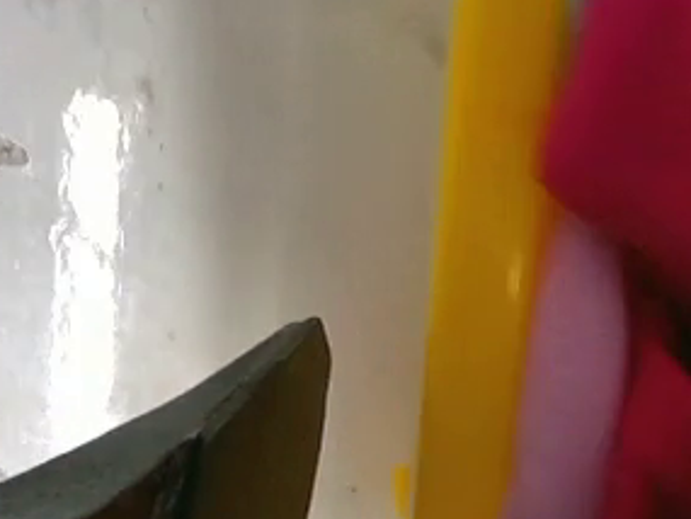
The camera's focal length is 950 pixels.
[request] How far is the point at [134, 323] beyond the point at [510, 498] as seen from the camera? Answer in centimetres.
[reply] Approx. 6.5 cm
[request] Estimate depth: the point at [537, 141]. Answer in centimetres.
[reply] Approx. 10.9 cm
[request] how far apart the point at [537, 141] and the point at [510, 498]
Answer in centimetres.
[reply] Approx. 4.3 cm
